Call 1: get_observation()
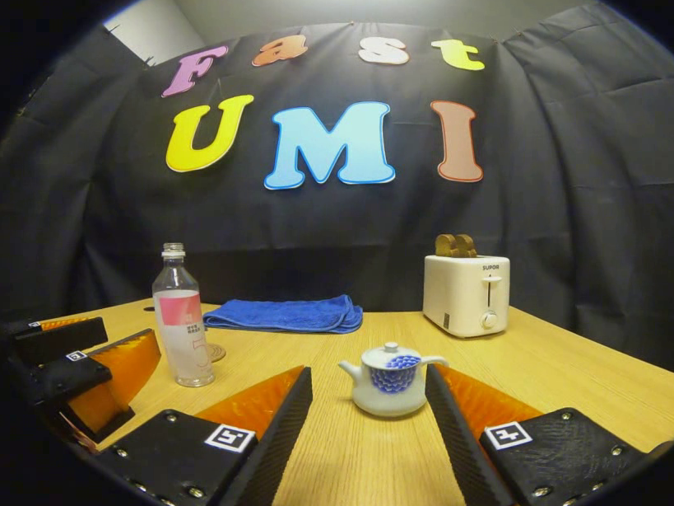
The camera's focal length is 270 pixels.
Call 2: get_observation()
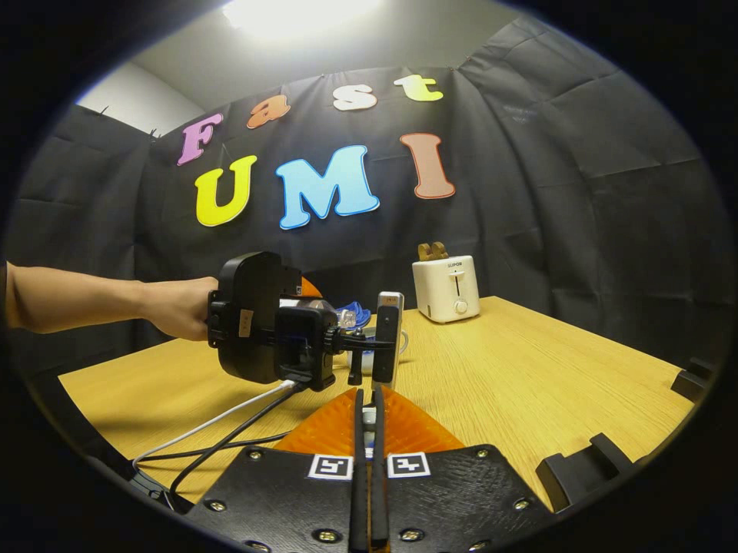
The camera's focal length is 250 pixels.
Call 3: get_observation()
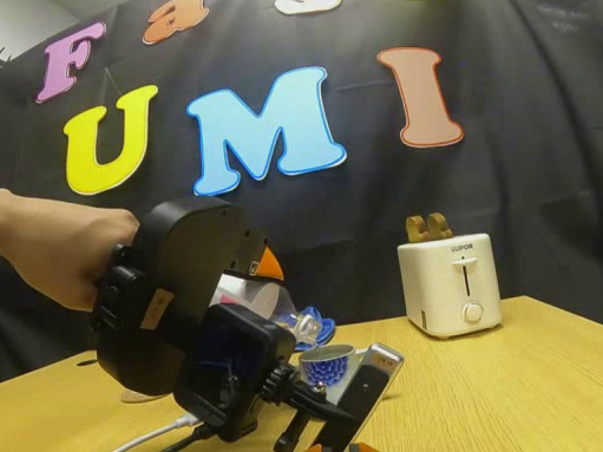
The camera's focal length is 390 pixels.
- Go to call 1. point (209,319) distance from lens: 52 centimetres
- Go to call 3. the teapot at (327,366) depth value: 33 centimetres
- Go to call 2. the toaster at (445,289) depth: 53 centimetres
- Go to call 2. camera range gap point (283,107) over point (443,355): 48 centimetres
